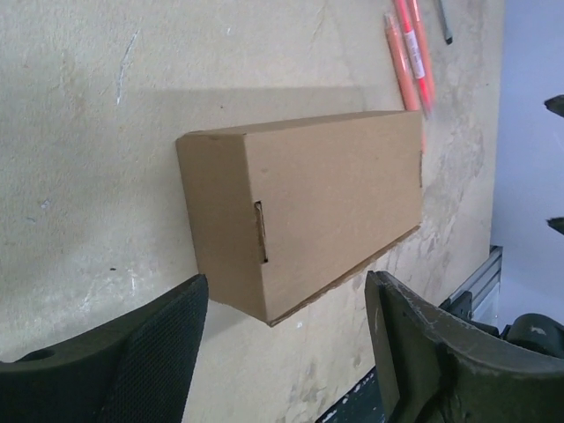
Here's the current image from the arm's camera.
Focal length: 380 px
> what depth is the spot at pixel (329, 129) at
(A) 0.308 m
(B) 0.204 m
(C) 0.467 m
(D) 0.707 m
B
> So how far away from us is the spot at pixel (25, 129) in this picture?
(A) 0.076 m
(B) 0.152 m
B
> Identify the one closer to the camera: the spot at pixel (545, 118) or the spot at pixel (8, 246).
(A) the spot at pixel (8, 246)
(B) the spot at pixel (545, 118)
A
